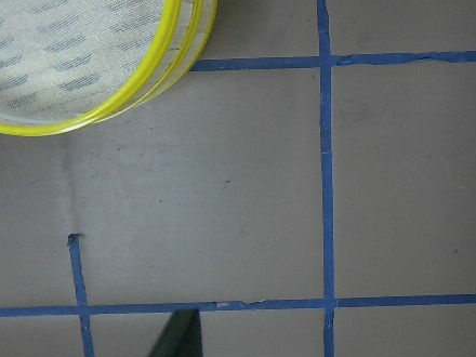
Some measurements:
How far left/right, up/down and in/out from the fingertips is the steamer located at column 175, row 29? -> 10.5 centimeters left, then 10.9 centimeters up, then 19.4 centimeters forward
